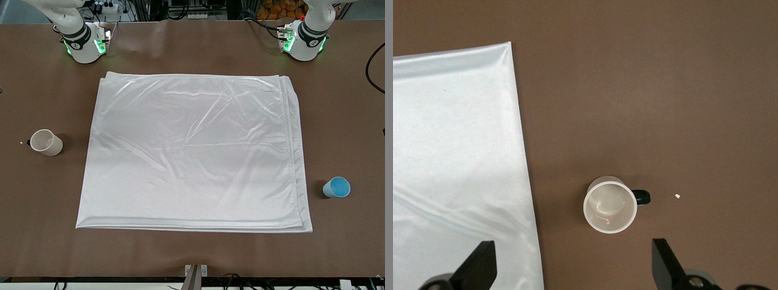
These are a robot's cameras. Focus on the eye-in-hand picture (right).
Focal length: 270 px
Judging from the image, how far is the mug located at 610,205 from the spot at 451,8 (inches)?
About 20.4 inches.

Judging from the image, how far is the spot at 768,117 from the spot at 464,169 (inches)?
About 25.2 inches.

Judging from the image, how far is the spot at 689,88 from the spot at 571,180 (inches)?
About 12.1 inches.

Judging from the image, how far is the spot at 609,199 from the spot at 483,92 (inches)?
About 13.3 inches.

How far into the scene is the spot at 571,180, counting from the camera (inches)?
About 21.9 inches.

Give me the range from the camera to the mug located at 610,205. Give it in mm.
About 552 millimeters.

